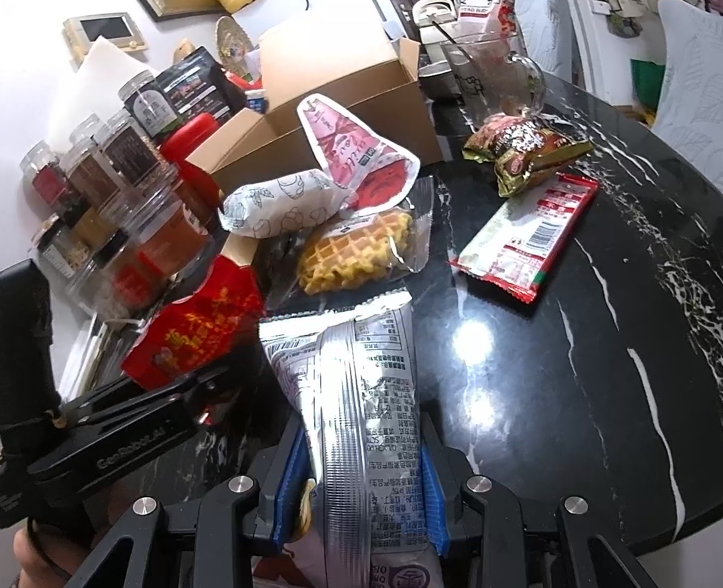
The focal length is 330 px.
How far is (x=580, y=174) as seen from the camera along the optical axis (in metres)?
0.219

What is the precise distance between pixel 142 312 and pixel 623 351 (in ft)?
1.660

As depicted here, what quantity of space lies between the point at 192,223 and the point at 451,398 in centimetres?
36.5

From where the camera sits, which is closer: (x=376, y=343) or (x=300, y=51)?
(x=376, y=343)

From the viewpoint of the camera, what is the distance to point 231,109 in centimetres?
48.9

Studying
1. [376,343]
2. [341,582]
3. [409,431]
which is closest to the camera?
[341,582]

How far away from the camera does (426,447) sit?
0.090 metres

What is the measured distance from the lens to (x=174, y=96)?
0.427m

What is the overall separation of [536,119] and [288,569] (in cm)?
43.4

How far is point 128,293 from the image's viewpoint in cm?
36.0

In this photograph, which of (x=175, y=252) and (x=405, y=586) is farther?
(x=175, y=252)

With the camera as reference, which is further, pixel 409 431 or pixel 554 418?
pixel 554 418

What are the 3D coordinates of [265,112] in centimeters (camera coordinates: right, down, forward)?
(-15.9, -31.0, 48.1)

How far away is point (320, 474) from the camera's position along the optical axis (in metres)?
0.080

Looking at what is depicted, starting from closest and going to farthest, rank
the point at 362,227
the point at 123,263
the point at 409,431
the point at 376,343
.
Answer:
the point at 409,431, the point at 376,343, the point at 362,227, the point at 123,263

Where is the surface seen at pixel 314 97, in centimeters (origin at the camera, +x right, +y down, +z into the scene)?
(-4.4, -19.2, 27.9)

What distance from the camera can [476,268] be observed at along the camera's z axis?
7.36 inches

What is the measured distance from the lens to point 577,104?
31.1 centimetres

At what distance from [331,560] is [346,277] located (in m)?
0.168

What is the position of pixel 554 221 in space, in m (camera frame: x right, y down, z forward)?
(0.123, -0.050, 0.184)

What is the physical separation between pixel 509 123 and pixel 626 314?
0.158 m

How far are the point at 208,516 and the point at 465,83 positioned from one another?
377mm

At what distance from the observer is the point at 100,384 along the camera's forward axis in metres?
0.314
